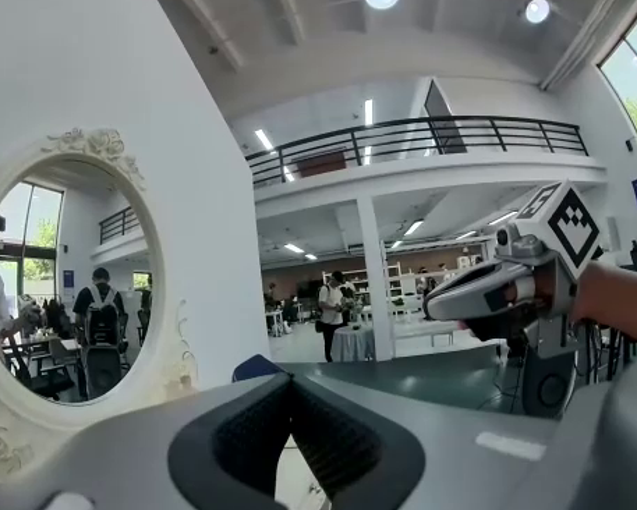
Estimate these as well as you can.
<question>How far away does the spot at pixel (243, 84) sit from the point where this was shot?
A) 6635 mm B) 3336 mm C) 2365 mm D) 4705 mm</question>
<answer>B) 3336 mm</answer>
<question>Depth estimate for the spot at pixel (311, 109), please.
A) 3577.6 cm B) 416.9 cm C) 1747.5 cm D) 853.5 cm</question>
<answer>B) 416.9 cm</answer>
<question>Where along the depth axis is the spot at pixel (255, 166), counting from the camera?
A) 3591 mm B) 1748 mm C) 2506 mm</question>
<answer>A) 3591 mm</answer>
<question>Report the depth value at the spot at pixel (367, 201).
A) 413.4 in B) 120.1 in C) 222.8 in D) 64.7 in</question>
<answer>B) 120.1 in</answer>
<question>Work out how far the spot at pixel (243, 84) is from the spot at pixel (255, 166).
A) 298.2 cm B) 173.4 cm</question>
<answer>B) 173.4 cm</answer>
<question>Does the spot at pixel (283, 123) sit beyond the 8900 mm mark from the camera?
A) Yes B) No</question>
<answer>B) No</answer>
